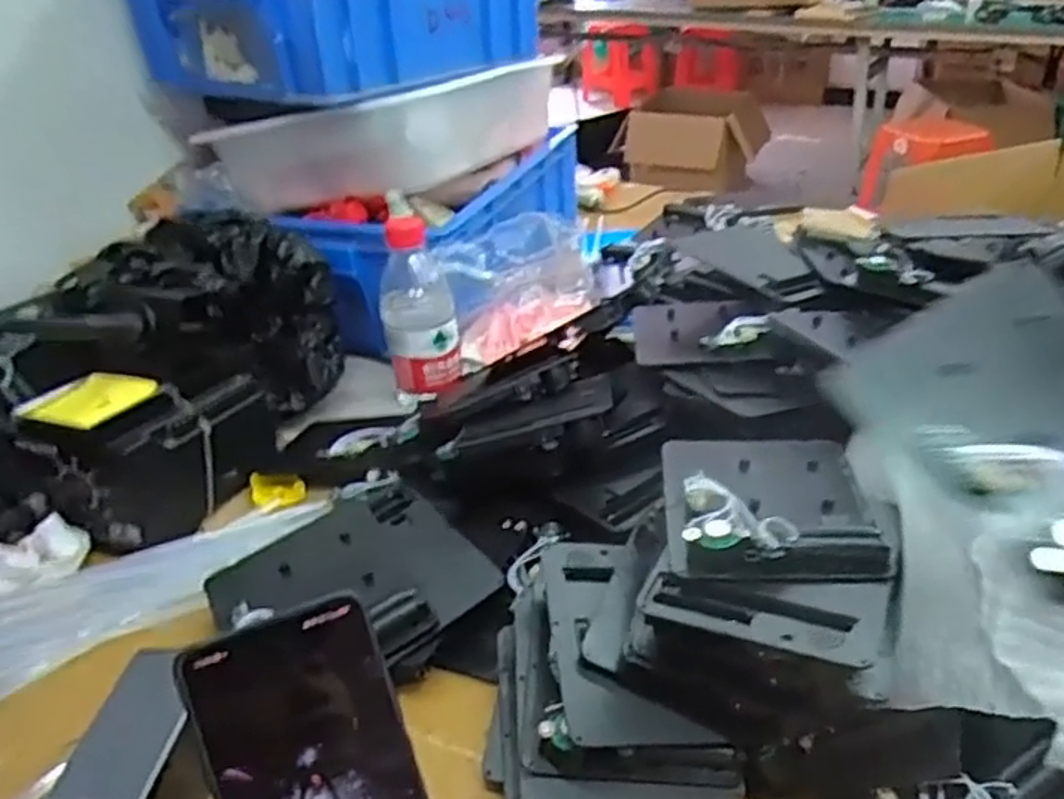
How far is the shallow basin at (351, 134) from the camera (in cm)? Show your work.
Opposite edges: (188, 143), (553, 65)
True size ≈ 41.9 cm
Size in the image = sqrt((553 - 188)^2 + (143 - 65)^2) = 373 px
Focal length ≈ 850 px
Distance = focal length * true size / size in the image = 850 * 41.9 / 373 = 95.5 cm
